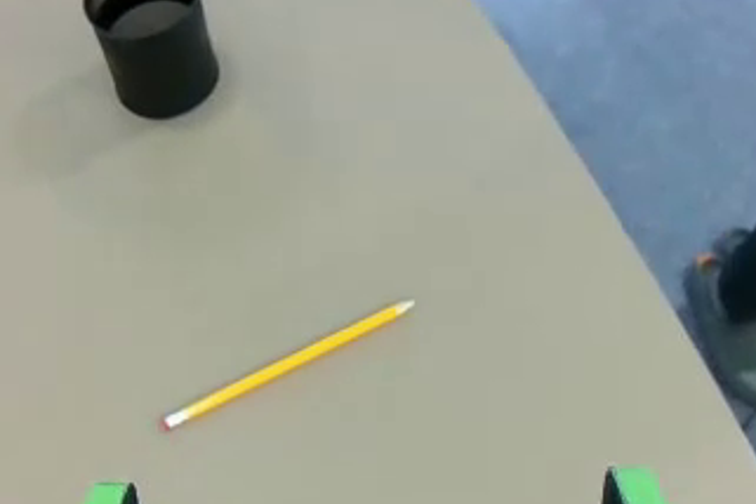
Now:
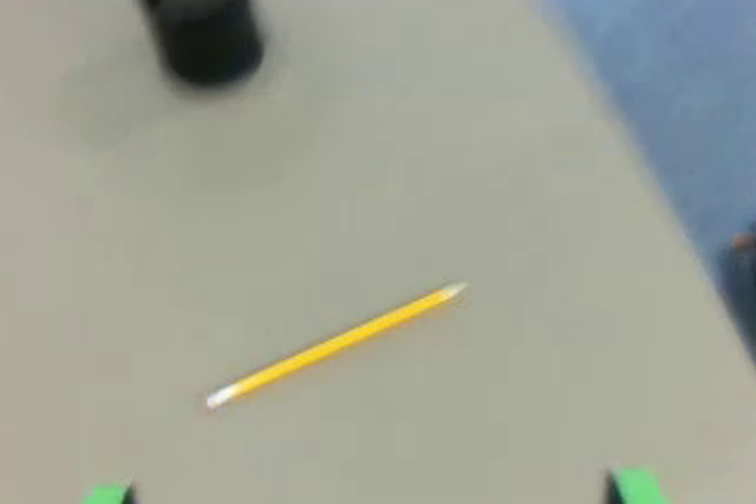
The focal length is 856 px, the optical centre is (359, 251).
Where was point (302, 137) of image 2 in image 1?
[260, 159]
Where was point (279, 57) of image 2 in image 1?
[235, 79]
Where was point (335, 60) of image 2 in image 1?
[293, 81]
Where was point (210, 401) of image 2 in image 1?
[170, 421]
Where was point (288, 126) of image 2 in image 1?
[246, 148]
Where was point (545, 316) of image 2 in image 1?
[507, 333]
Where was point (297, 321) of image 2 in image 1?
[258, 343]
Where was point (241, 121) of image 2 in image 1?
[199, 144]
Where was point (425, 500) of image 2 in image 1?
out of view
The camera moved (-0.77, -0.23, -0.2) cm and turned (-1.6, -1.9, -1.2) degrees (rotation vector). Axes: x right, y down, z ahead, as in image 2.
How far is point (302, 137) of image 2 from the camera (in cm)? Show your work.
In image 1: (260, 159)
Lens distortion: small
Without the rotation = (260, 159) rotated by (1.6, 1.9, 1.2) degrees = (291, 133)
Disparity in x = 291 - 302 = -11 px
Pixels from centre = 291 - 359 = -68 px
Depth = (focal length * move right - pixels from centre * move ahead) / disparity = (856 * (-0.77) - (-68) * (-0.2)) / (-11) = (-659.12 - 13.6) / (-11) = -672.72 / (-11) = 61.2 cm
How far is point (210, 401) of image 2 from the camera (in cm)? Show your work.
In image 1: (170, 421)
Lens distortion: small
Without the rotation = (170, 421) rotated by (1.6, 1.9, 1.2) degrees = (197, 392)
Disparity in x = 197 - 210 = -13 px
Pixels from centre = 197 - 359 = -162 px
Depth = (focal length * move right - pixels from centre * move ahead) / disparity = (856 * (-0.77) - (-162) * (-0.2)) / (-13) = (-659.12 - 32.4) / (-13) = -691.52 / (-13) = 53.2 cm
